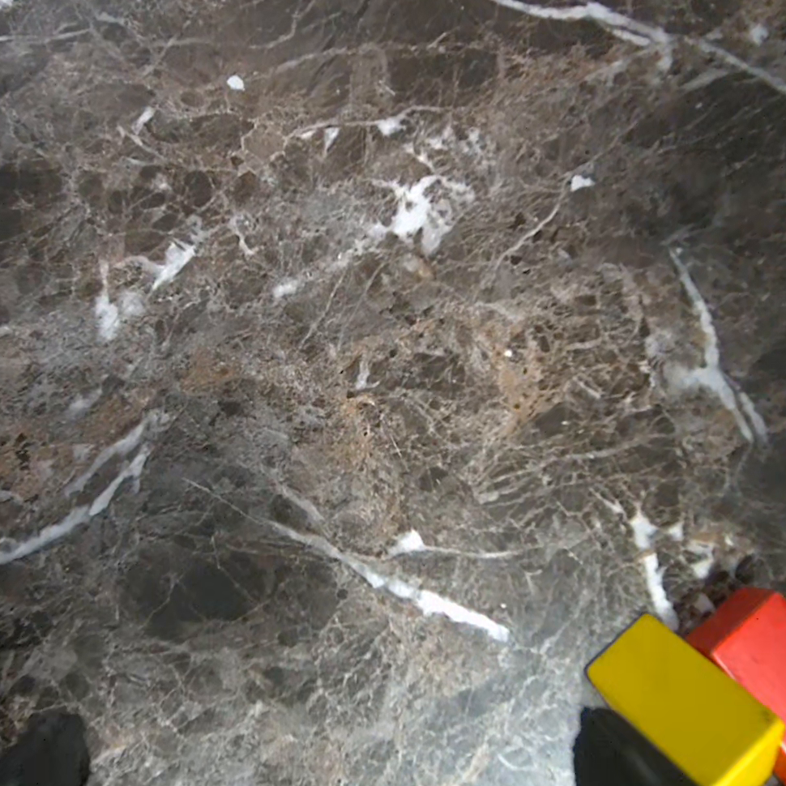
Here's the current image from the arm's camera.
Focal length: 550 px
**Question:** As the wrist camera sees it, which direction, right or left, takes the gripper away from contact with the yellow block seen at (688, 707)?
(A) right
(B) left
**Answer:** (B)

**Question:** Which side of centre, left or right, is the only one the yellow block seen at (688, 707) is absent from?
(A) right
(B) left
**Answer:** (B)

